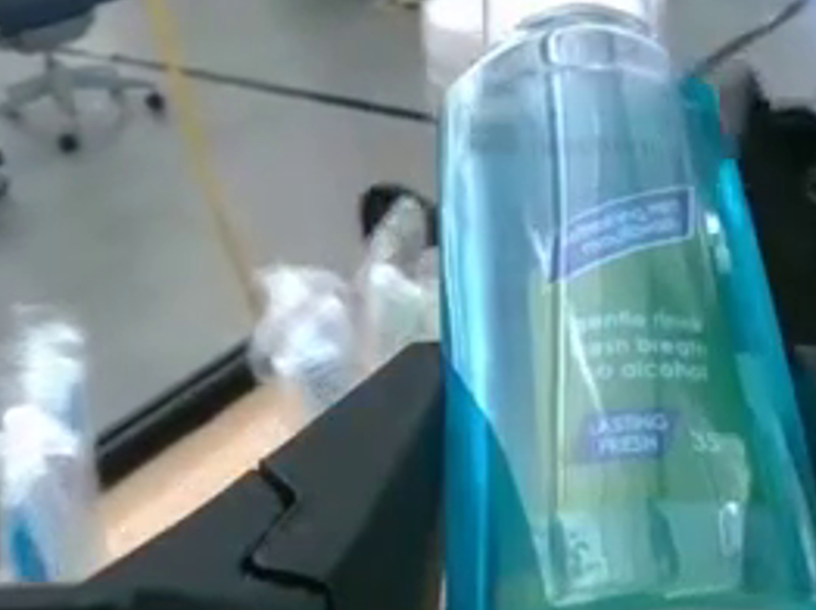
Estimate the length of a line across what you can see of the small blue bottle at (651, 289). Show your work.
Real size ≈ 3.3 cm
Endpoints: (444, 293), (764, 287)
Apparent size = √((764 - 444)² + (293 - 287)²) = 320 px
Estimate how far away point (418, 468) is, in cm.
8.3
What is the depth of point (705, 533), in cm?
8.3
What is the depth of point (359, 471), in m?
0.076
